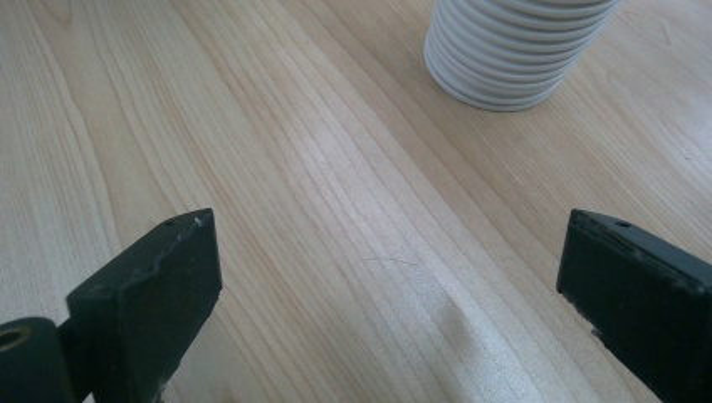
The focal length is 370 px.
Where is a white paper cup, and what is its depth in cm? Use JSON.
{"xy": [506, 46], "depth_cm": 14.7}
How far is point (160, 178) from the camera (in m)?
0.157
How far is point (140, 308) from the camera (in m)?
0.061
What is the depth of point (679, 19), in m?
0.215
